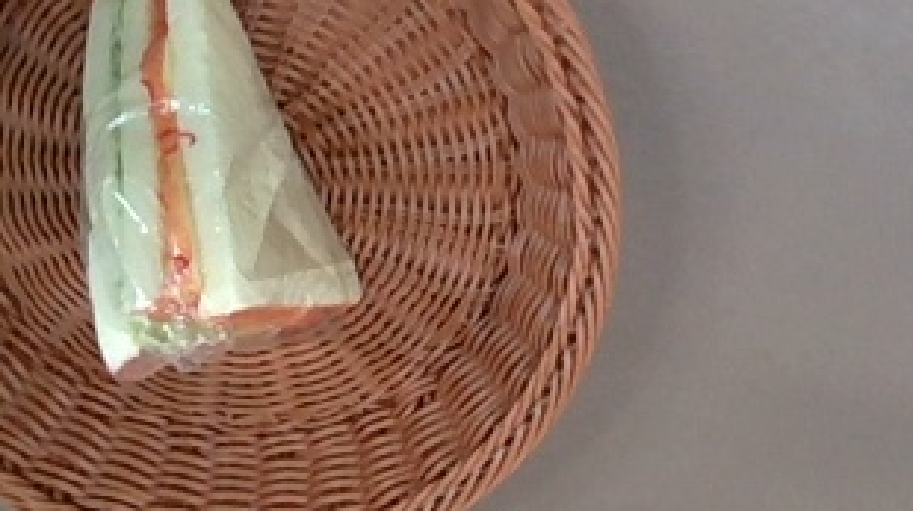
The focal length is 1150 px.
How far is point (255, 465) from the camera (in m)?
0.455
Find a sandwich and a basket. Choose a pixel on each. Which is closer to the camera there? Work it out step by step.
Sandwich: pixel (193, 178), depth: about 35.0 cm
Basket: pixel (447, 317), depth: about 45.0 cm
Compare the depths: 35.0 < 45.0
Closer: sandwich
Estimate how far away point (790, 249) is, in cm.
44.8
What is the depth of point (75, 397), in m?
0.461
